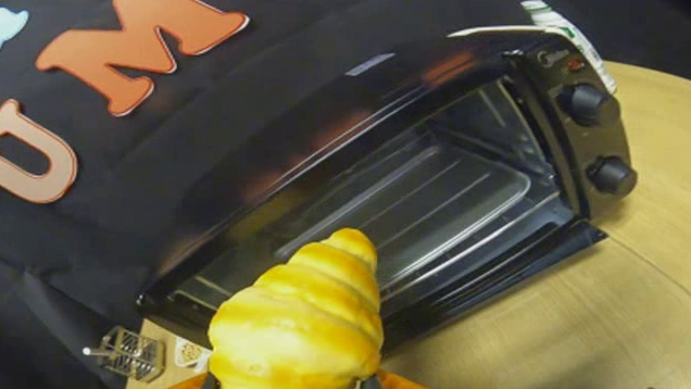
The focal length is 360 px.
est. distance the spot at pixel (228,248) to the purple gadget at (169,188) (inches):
not visible
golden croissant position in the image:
(298,335)
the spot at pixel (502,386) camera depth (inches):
8.2
